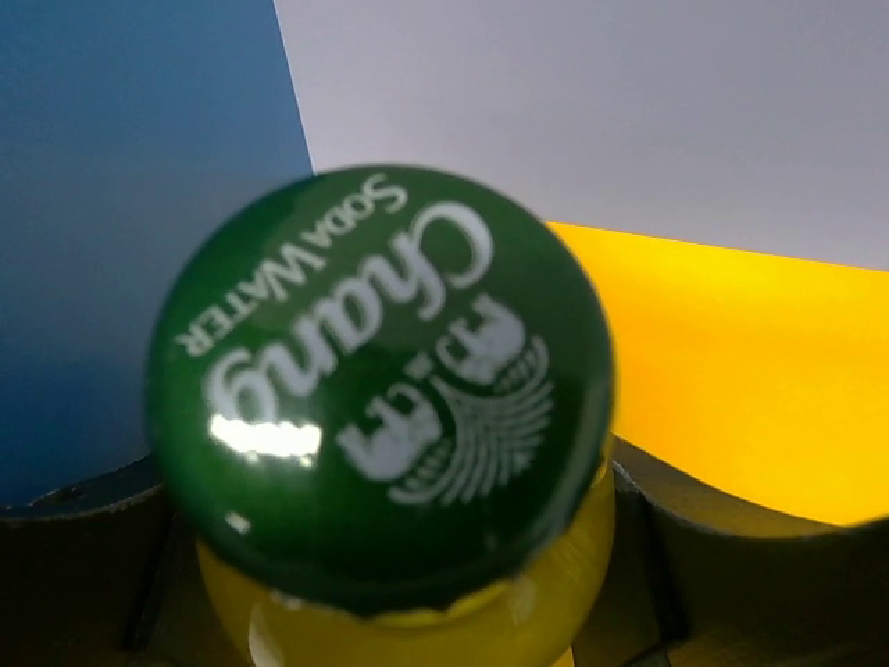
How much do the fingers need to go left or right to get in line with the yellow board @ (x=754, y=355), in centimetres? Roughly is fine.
13 cm right.
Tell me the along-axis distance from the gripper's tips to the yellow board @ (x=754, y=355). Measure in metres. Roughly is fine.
0.05 m.
